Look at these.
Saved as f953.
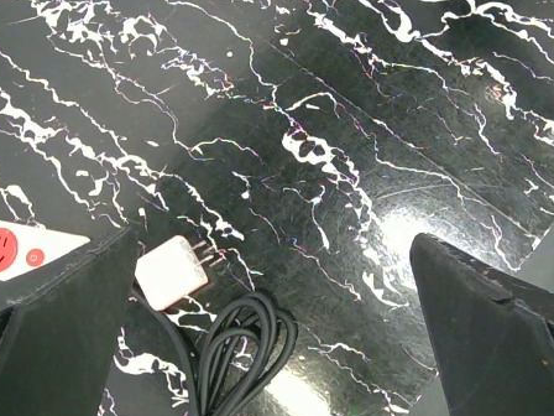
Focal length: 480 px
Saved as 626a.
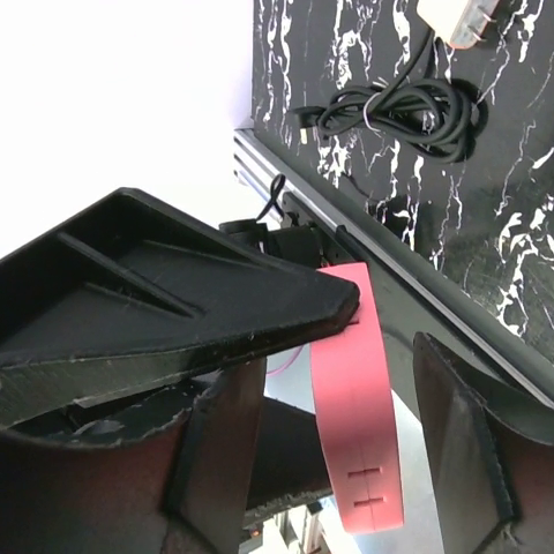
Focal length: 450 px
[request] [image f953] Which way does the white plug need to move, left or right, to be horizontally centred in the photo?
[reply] right
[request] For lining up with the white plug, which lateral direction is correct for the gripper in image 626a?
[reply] right
